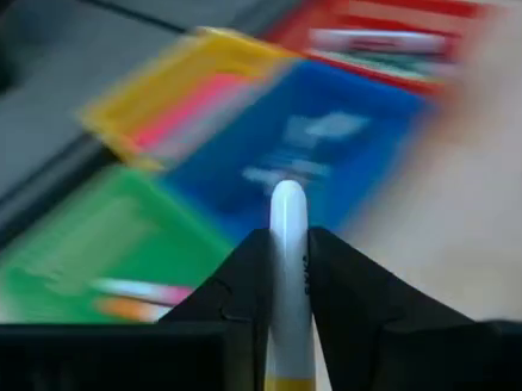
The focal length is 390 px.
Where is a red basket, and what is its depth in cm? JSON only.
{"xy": [342, 7], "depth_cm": 38.5}
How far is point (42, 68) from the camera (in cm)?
242.8
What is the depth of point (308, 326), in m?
0.093
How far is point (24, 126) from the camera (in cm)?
203.7
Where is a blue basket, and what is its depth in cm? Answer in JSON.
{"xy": [321, 94], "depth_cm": 31.3}
